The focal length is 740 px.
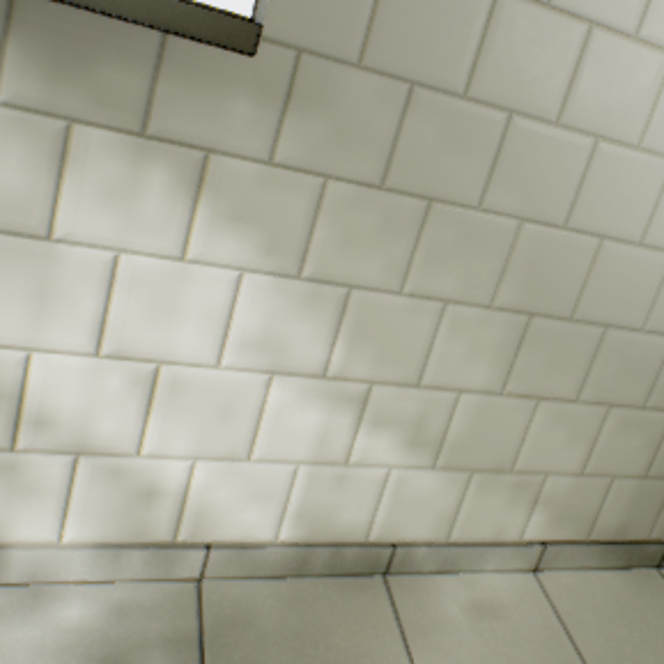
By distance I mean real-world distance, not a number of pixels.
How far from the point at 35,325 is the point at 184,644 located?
2.65 ft

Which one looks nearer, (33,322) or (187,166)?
(187,166)

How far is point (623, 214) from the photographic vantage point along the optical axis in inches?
71.4

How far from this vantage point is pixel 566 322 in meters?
1.94

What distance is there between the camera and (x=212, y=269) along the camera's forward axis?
1.69 meters

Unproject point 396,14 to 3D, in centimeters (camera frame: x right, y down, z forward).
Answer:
(13, -67, 149)

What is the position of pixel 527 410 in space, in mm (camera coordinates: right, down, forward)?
(558, 218, 2057)

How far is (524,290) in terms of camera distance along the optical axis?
1.87m

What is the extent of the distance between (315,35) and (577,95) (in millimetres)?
635

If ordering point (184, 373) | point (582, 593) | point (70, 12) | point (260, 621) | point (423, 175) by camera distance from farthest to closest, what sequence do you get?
1. point (582, 593)
2. point (260, 621)
3. point (184, 373)
4. point (423, 175)
5. point (70, 12)

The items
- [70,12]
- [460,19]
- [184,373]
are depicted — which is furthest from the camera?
[184,373]

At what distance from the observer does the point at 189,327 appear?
68.9 inches

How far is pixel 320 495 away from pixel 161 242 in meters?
0.81

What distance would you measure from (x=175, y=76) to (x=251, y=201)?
0.96ft

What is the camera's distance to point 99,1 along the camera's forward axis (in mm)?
1301

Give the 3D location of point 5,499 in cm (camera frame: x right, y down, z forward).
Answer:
(-69, 35, 187)

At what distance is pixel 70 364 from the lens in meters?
1.74

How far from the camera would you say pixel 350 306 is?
1.80 m

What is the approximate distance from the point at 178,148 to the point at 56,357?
52 centimetres

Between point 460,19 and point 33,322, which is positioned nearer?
point 460,19

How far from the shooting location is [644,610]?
7.47 ft

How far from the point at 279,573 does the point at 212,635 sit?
0.25 metres

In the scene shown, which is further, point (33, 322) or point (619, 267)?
point (619, 267)
